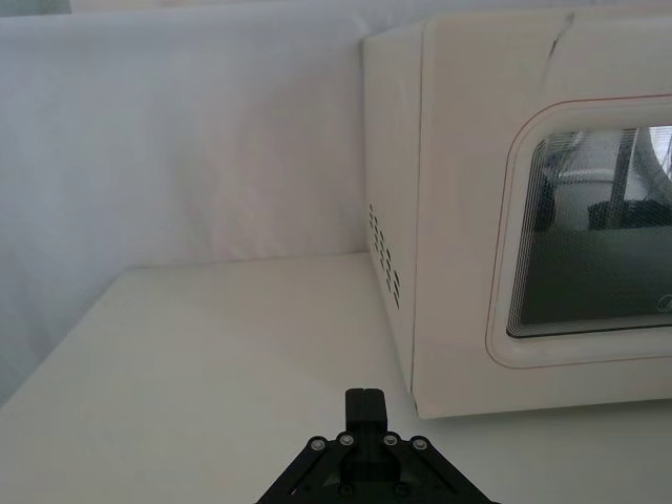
Query: How far back from the lens is the spot at (275, 371) (cm)? Digits only.
Result: 36.7
Query: From the camera, how far is the spot at (218, 403) (cm)? Digits only.
Result: 33.6
Query: Depth of the spot at (33, 166) from the viewer (cm)? Digits only.
Result: 48.3
Query: The spot at (54, 195) — depth (cm)? Digits only.
Result: 49.8
